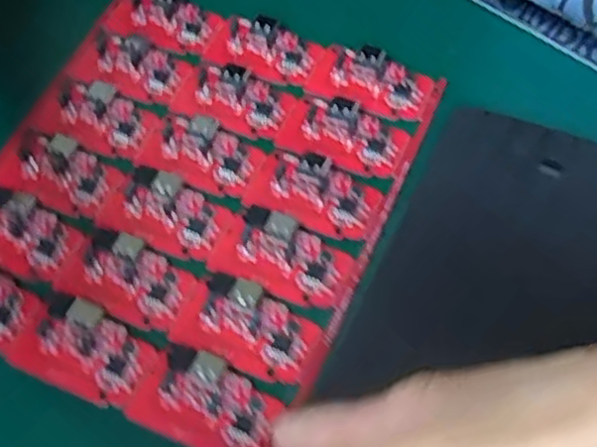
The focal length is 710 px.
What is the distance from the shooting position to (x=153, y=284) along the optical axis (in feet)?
0.62

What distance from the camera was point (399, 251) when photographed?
0.627 ft

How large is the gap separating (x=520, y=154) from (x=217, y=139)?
0.09m

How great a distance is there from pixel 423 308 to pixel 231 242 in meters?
0.06

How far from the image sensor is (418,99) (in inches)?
8.59

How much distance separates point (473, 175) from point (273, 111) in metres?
0.06

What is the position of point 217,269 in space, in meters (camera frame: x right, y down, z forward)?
(-0.022, 0.012, 0.191)

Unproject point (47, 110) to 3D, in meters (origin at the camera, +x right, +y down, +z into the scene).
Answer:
(-0.079, -0.035, 0.219)

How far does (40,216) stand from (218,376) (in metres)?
0.07

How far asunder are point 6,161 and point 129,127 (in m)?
0.04

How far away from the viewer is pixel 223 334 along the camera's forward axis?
18.0cm

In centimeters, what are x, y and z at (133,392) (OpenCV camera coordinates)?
(-4.1, 4.2, 17.2)

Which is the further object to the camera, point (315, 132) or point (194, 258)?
point (315, 132)

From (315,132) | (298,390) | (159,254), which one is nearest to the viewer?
(298,390)

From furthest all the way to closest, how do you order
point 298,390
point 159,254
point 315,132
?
point 315,132, point 159,254, point 298,390

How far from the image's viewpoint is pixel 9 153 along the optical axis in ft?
0.69

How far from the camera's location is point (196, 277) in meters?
0.19

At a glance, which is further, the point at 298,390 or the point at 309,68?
the point at 309,68

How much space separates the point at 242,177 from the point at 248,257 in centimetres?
2.6

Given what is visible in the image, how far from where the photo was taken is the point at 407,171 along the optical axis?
20.6 cm

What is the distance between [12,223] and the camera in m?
0.20

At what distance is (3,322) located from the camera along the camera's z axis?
182mm

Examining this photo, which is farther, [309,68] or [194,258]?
[309,68]
